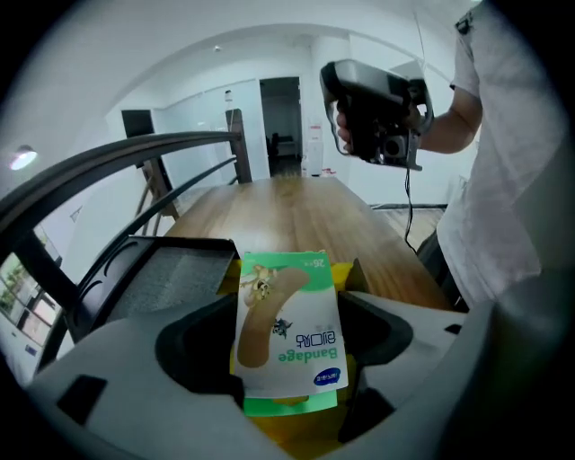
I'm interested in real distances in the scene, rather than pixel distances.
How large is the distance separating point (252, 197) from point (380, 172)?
6.512 feet

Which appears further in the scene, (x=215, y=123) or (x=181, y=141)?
(x=215, y=123)

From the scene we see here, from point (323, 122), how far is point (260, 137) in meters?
1.806

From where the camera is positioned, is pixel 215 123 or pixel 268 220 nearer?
pixel 268 220

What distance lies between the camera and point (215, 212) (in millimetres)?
377

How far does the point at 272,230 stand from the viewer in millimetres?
289

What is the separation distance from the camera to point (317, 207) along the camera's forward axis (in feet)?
1.193

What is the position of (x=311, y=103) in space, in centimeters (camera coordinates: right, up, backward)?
(58.6, 322.7, -274.2)

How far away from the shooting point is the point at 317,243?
0.250m

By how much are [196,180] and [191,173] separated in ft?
13.847

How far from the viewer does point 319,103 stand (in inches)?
96.21

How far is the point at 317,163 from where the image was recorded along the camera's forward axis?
281.5 cm

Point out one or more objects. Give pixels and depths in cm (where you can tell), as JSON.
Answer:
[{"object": "yellow container", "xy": [296, 429]}, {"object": "wooden table", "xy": [305, 211], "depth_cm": 34.7}, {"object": "small package", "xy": [287, 328]}, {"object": "dark mesh-faced tray", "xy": [174, 274]}]

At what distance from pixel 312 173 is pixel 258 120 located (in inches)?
85.09

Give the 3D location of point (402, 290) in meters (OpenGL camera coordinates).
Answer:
(0.162, -0.088, -0.151)

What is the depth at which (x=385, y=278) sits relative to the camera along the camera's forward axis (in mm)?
173

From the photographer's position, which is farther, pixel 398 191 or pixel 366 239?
pixel 398 191

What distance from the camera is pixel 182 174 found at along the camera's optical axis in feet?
11.538
